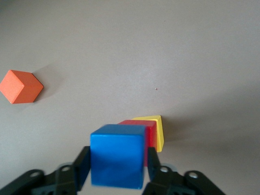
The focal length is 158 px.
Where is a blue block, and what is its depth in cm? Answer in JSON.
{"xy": [117, 156], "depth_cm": 13.9}
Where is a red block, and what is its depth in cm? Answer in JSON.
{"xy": [151, 130], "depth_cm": 17.5}
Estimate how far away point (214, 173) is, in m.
0.256
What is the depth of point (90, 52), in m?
0.313
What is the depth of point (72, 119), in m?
0.328
